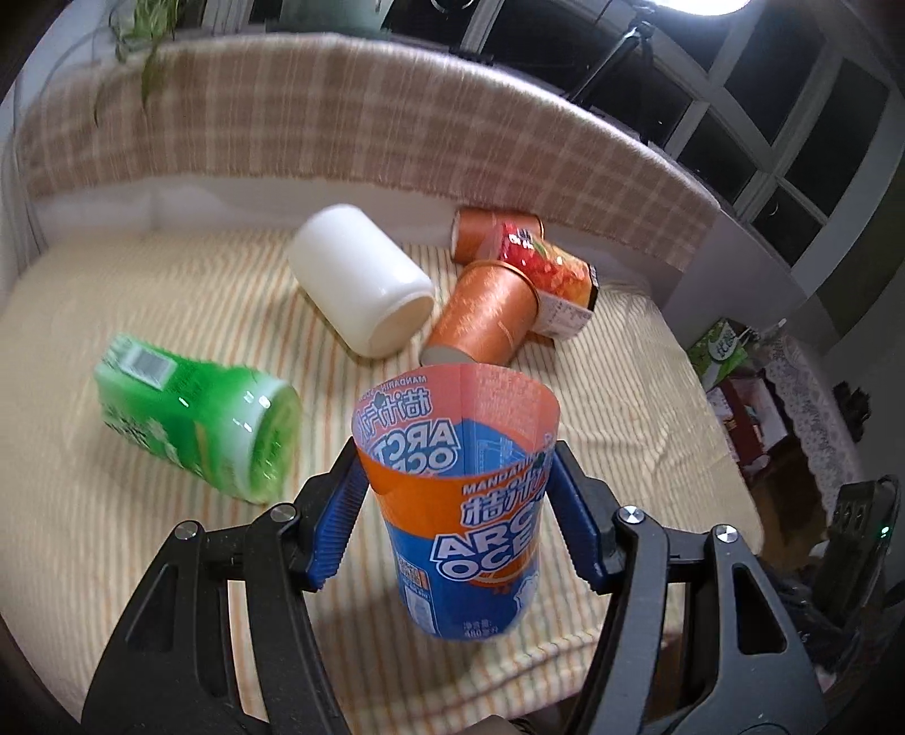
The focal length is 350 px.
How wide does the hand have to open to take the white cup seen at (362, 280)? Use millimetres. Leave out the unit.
69

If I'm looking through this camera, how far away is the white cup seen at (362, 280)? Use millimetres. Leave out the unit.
204

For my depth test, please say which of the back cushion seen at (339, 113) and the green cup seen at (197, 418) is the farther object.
back cushion

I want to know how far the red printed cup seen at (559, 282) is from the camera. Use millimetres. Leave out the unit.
268

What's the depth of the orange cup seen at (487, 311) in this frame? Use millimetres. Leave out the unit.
230

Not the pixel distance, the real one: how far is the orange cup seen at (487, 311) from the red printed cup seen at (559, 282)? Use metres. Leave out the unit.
0.079

